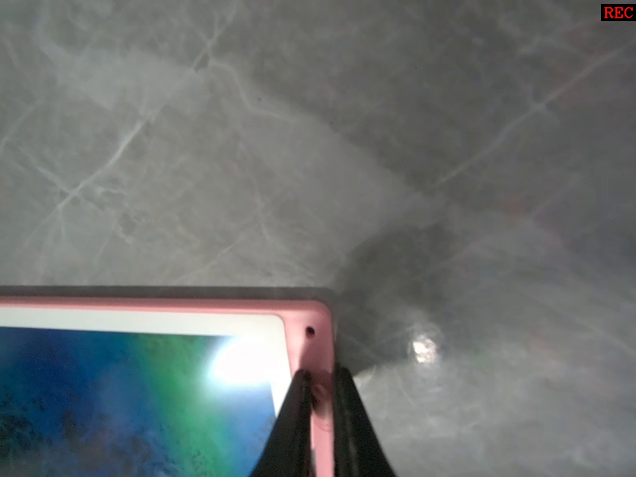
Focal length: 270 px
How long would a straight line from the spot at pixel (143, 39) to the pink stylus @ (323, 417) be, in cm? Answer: approximately 12.8 centimetres
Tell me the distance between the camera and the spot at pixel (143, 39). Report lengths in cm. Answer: approximately 7.3 centimetres
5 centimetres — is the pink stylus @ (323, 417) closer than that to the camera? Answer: no
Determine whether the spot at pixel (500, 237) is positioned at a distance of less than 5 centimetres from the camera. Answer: no
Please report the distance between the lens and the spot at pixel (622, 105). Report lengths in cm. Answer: approximately 6.8 centimetres
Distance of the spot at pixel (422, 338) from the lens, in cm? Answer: approximately 9.2 centimetres
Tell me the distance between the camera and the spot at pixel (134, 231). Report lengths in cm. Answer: approximately 9.0 centimetres
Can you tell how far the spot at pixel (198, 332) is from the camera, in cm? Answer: approximately 9.5 centimetres
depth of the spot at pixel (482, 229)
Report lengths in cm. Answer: approximately 8.0 centimetres
